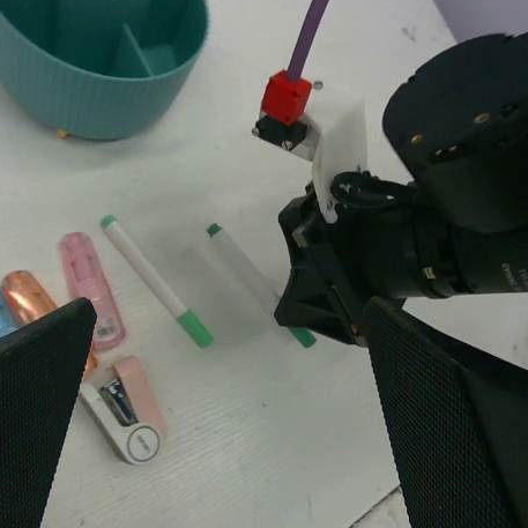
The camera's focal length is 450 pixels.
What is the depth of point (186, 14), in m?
0.346
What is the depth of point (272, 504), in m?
0.329
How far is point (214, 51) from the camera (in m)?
0.443
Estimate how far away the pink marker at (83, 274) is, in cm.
31.5
